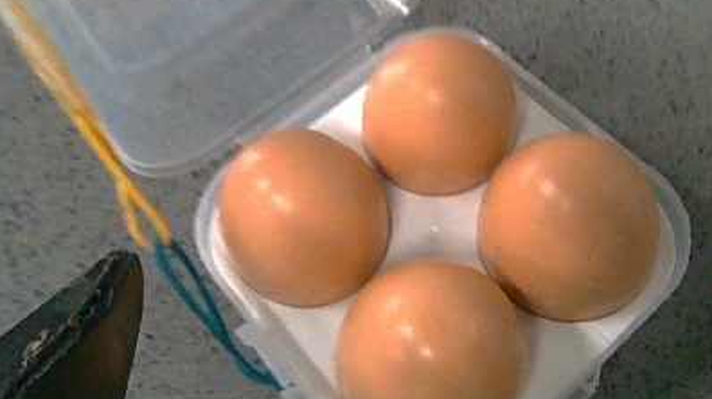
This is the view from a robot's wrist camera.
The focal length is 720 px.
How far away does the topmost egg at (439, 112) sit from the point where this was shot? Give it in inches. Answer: approx. 6.9 in
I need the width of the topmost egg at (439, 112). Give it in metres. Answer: approx. 0.039 m
